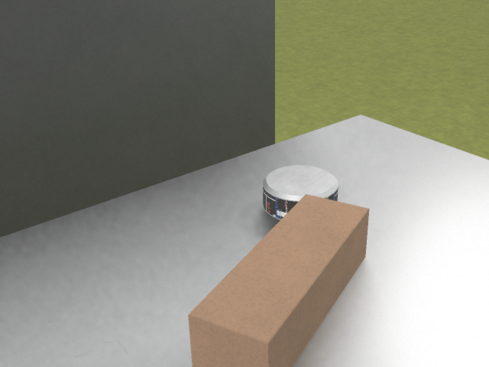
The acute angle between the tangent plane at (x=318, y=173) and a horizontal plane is 0 degrees.
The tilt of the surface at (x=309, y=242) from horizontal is 0 degrees.
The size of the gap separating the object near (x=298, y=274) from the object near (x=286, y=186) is 0.03 m.
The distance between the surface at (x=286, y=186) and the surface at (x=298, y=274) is 0.20 m.
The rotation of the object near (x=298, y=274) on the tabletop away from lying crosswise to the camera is 61 degrees.
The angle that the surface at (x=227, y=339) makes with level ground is 90 degrees.
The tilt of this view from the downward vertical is 63 degrees.
